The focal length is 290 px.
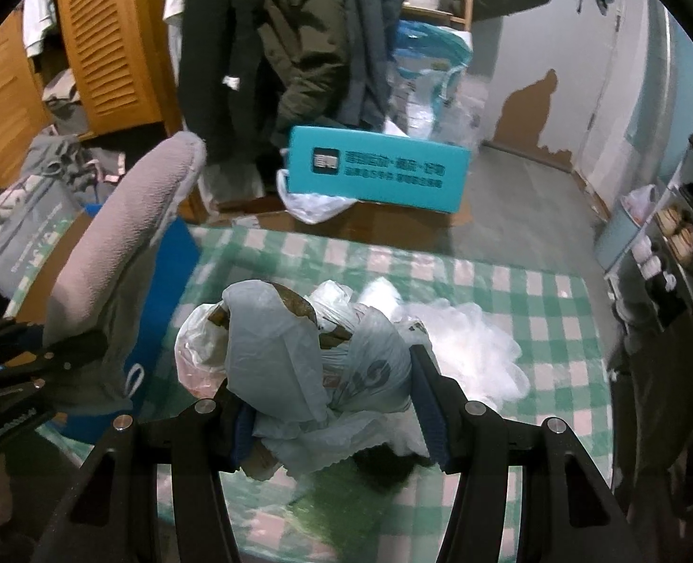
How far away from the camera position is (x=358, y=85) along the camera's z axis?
1.514ft

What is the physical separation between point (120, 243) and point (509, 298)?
0.427m

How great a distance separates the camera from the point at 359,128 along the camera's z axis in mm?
517

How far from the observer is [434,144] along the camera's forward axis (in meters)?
0.475

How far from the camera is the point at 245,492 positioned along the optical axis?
0.221m

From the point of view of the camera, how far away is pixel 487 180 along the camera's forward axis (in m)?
1.184

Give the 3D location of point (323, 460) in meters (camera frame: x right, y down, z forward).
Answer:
(-0.008, 0.067, 0.094)

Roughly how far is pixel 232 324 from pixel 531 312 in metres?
0.404

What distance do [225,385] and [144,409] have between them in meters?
0.282

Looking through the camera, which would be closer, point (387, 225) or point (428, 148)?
point (428, 148)

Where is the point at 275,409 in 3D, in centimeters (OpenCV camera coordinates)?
(-2.2, 4.0, 8.2)

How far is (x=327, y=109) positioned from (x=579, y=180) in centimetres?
164.2

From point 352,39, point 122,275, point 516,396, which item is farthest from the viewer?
point 352,39

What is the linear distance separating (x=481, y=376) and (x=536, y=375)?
16.8cm

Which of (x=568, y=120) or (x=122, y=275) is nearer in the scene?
(x=122, y=275)

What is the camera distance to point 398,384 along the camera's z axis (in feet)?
0.335

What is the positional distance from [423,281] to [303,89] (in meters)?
0.389

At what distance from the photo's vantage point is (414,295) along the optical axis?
1.212 feet

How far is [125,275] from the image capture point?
0.417 ft

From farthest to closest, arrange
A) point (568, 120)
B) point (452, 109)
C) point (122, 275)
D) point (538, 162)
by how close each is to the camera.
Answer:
point (538, 162)
point (568, 120)
point (452, 109)
point (122, 275)

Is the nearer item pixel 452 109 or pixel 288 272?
pixel 288 272

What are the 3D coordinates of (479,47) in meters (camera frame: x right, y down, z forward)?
(0.458, -0.789, 0.670)

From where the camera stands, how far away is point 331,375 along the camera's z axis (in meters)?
0.096
